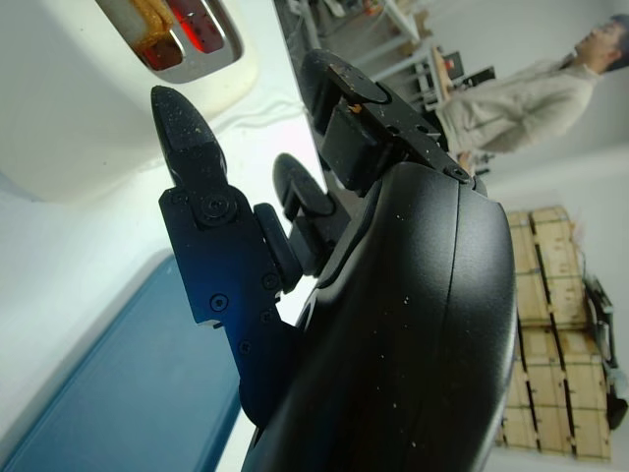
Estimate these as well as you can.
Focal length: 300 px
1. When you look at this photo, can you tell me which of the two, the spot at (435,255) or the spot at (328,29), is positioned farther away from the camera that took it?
the spot at (328,29)
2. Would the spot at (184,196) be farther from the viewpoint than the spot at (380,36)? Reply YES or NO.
NO
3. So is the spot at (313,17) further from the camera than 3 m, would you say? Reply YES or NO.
NO
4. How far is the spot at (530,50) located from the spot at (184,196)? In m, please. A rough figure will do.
about 3.7 m
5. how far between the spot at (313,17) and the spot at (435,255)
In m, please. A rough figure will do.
about 2.7 m
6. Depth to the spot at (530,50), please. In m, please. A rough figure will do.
about 2.7 m
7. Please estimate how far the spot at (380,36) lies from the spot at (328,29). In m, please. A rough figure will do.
about 0.4 m
